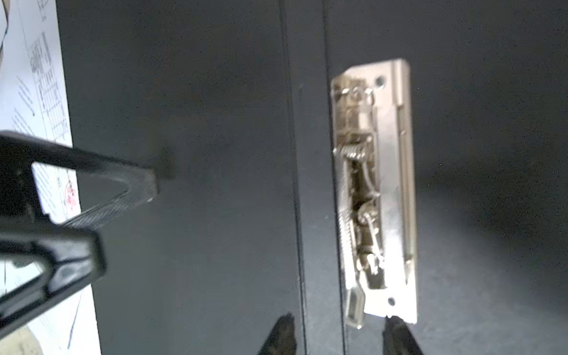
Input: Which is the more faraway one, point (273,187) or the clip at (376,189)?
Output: Point (273,187).
